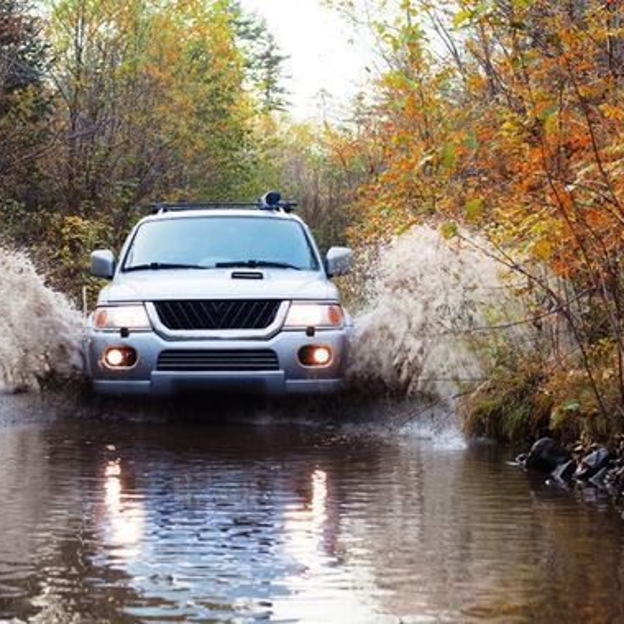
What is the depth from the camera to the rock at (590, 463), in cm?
1047.7
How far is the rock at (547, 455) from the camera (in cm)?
1108.6
